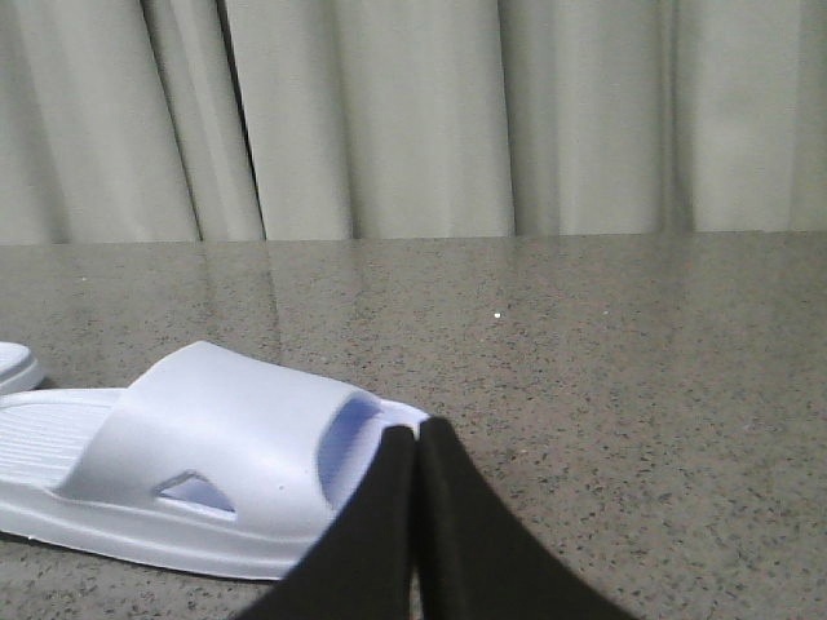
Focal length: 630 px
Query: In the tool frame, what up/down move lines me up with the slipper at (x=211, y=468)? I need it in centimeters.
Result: down by 6.7 centimeters
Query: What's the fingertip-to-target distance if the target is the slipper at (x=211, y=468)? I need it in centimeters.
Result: 13.7 centimeters
